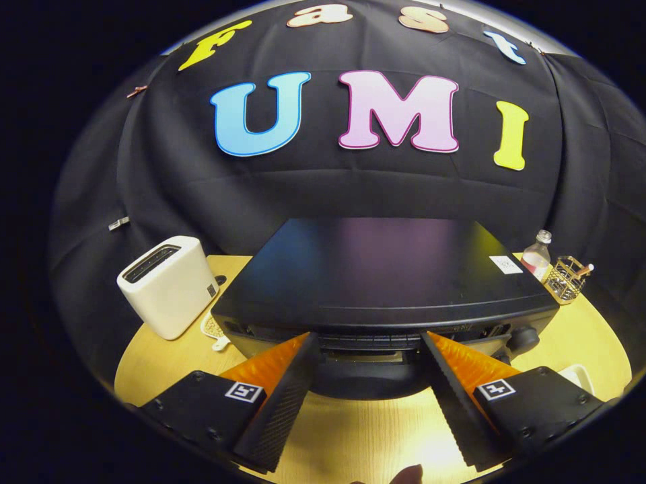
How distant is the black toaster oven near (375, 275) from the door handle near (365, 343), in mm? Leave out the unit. 72
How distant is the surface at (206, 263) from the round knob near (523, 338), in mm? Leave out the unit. 521
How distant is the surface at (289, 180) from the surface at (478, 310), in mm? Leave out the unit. 556
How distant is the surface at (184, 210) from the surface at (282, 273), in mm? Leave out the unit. 598
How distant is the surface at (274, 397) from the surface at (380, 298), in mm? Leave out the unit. 117
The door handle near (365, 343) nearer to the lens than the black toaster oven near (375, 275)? Yep
